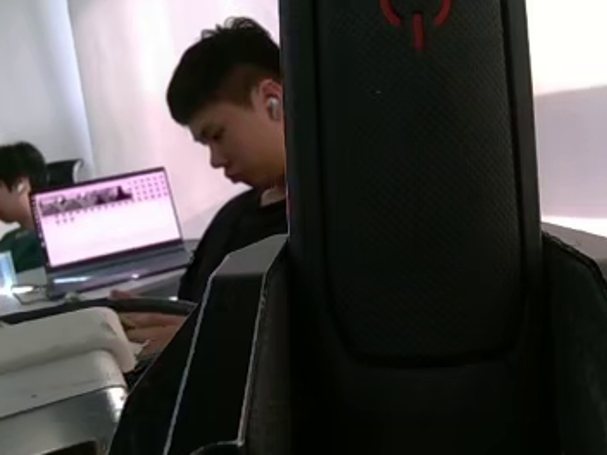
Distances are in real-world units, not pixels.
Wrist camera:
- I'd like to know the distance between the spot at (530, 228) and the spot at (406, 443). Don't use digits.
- three centimetres
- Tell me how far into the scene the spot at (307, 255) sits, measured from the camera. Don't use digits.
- eight centimetres
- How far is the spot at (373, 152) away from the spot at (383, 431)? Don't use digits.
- three centimetres
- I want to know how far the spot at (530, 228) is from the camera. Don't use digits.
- eight centimetres
